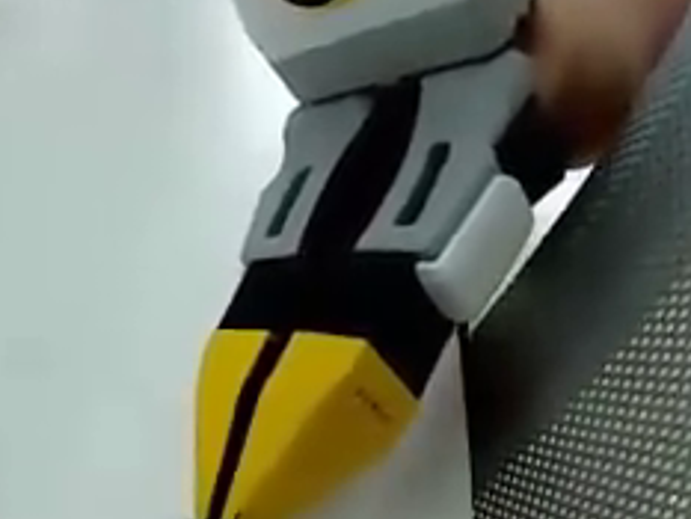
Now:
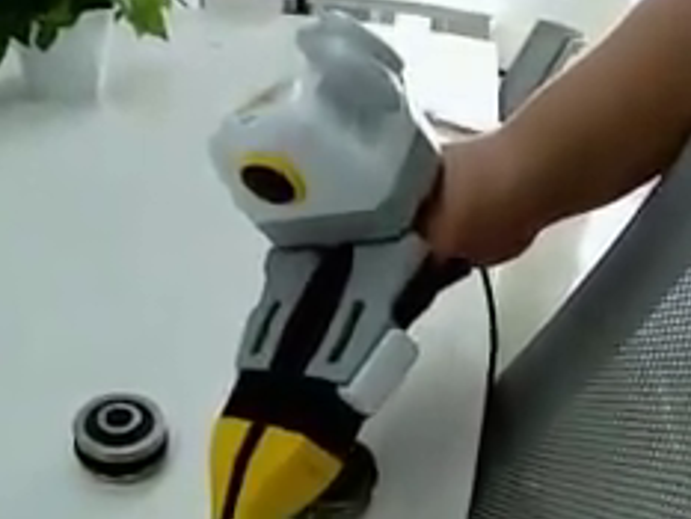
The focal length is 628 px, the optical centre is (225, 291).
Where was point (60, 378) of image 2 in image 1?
out of view
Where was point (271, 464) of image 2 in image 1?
moved
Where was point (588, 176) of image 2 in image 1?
moved
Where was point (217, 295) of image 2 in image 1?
[18, 268]
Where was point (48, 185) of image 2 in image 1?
out of view
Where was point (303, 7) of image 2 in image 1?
out of view
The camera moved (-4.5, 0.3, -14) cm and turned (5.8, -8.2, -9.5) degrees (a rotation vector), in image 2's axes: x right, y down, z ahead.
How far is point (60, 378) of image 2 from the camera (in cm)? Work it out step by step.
Match in image 1: out of view, so can't triangulate
Estimated depth ≈ 33.1 cm
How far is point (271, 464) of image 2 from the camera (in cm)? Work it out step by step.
Match in image 1: it moved, so can't triangulate
Estimated depth ≈ 21.9 cm
